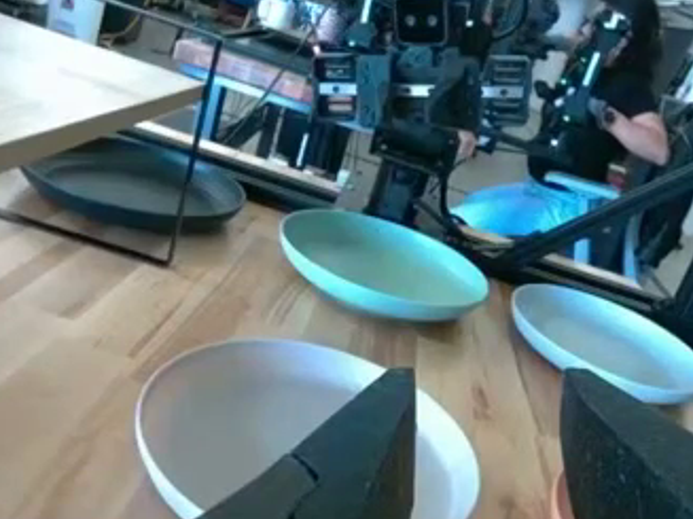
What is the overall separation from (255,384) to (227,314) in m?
0.091

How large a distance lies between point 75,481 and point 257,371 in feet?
0.451

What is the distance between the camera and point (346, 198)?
2.615 feet

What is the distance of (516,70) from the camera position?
568 mm

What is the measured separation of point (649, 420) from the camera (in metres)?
0.080

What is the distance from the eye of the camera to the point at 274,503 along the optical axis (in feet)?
0.211

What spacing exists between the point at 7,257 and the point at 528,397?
1.271 feet

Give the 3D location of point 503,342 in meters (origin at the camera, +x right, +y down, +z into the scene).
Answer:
(0.140, 0.073, 0.595)

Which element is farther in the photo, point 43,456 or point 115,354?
point 115,354

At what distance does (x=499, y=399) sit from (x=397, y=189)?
0.312m

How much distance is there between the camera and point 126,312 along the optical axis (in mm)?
481

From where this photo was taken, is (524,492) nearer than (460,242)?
Yes

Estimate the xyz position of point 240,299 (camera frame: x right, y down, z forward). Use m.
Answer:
(-0.079, 0.031, 0.542)

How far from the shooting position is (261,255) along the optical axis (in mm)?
632

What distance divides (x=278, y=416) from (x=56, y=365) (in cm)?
12.7

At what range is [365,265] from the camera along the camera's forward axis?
0.660m

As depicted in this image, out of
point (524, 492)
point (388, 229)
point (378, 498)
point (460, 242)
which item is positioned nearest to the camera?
point (378, 498)

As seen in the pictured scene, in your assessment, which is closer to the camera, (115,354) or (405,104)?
(115,354)

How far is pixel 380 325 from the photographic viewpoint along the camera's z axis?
1.849ft

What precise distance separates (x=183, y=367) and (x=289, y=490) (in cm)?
35.7

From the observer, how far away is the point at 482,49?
0.581 metres

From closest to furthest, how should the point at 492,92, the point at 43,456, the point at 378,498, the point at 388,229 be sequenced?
the point at 378,498 → the point at 43,456 → the point at 492,92 → the point at 388,229

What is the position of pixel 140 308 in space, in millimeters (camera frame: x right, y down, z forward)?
(-139, 34, 492)
